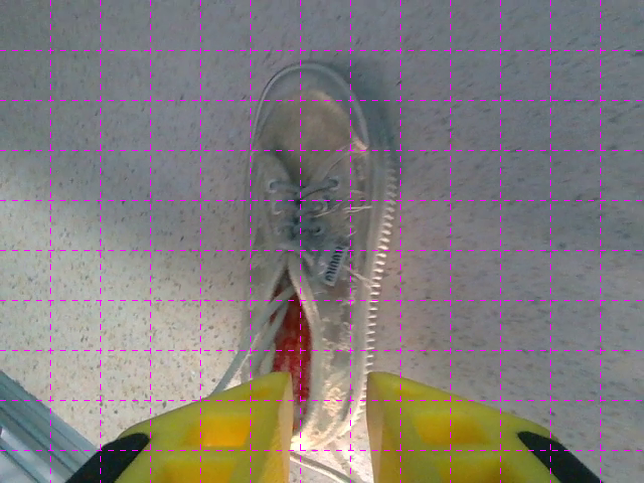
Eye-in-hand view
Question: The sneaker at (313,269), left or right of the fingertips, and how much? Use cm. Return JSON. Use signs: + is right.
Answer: {"right_cm": -0.7}

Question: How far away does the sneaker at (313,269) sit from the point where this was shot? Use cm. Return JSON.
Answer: {"value_cm": 21.7}

